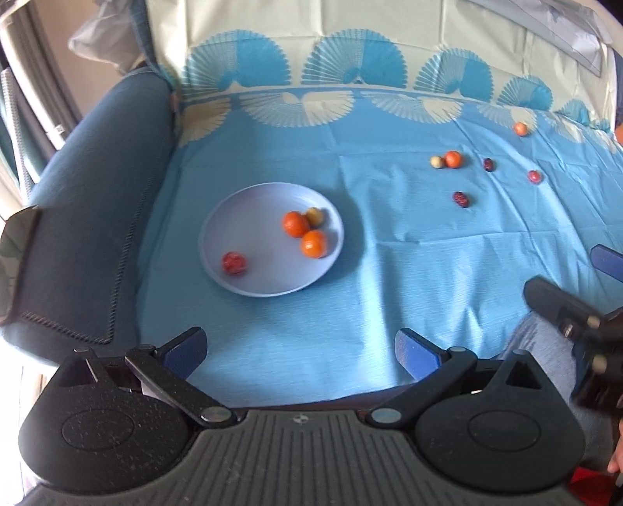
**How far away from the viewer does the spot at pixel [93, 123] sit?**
I'd estimate 14.8 inches.

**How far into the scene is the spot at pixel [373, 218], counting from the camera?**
16.5 inches.

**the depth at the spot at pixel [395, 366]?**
About 11.9 inches.

